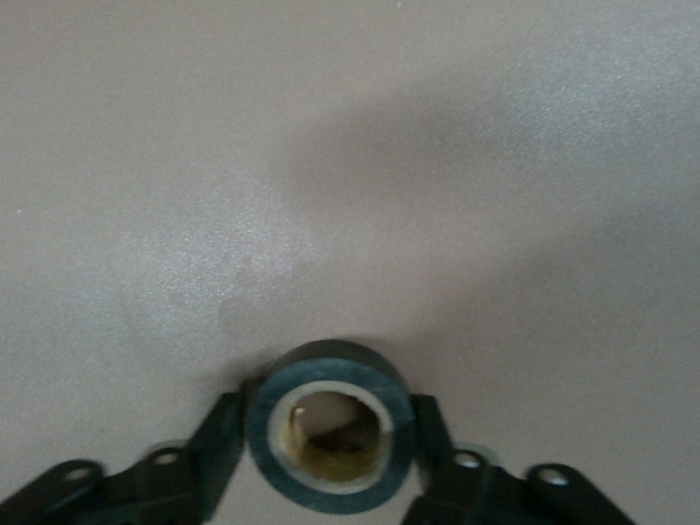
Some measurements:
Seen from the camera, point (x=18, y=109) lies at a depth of fifteen centimetres.
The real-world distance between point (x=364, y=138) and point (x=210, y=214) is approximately six centimetres.
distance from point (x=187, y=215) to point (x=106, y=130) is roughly four centimetres
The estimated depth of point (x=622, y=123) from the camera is fourteen centimetres.
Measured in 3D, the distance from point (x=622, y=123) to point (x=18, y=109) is nineteen centimetres.
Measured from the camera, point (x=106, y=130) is fifteen centimetres away.
